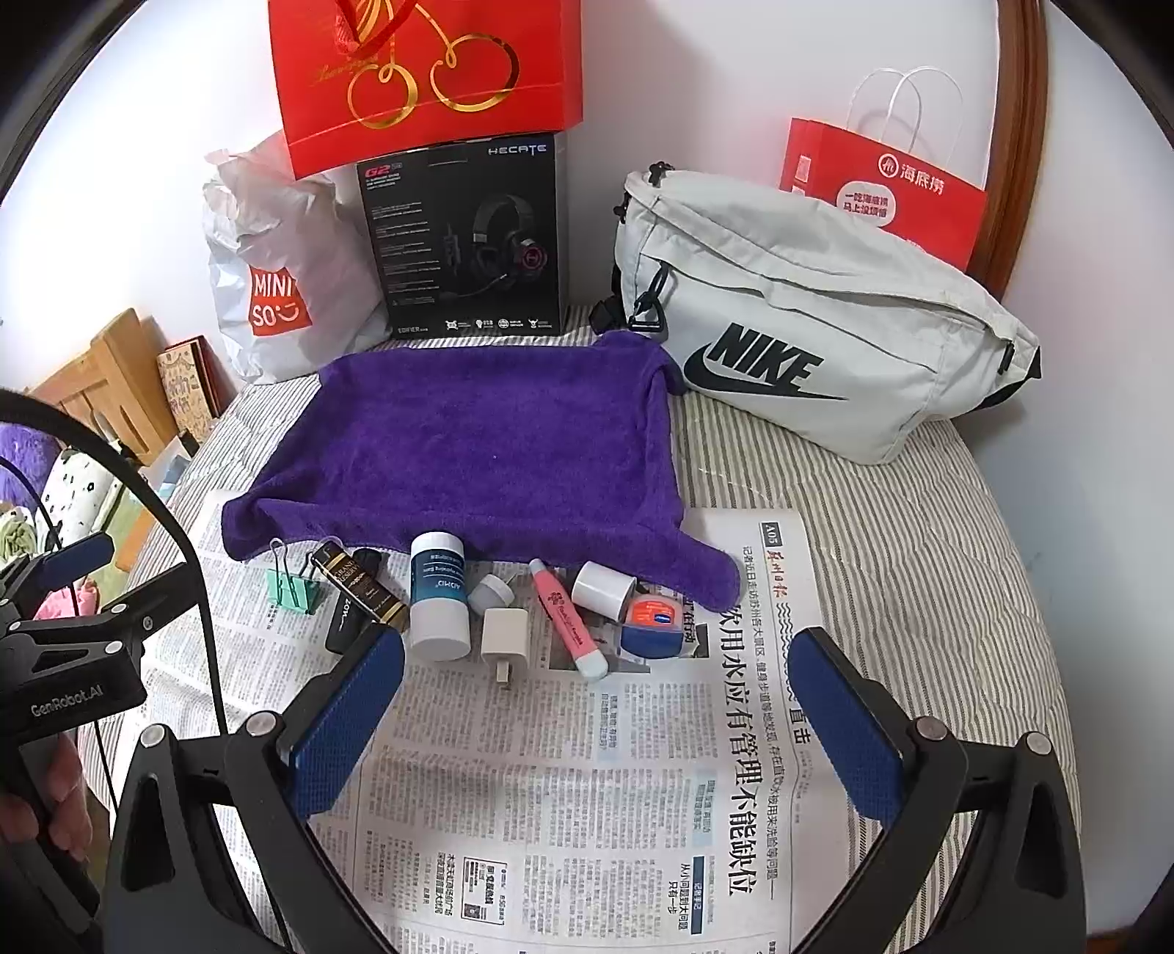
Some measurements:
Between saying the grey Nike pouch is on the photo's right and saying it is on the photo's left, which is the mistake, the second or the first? the second
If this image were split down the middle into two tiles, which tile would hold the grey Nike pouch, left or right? right
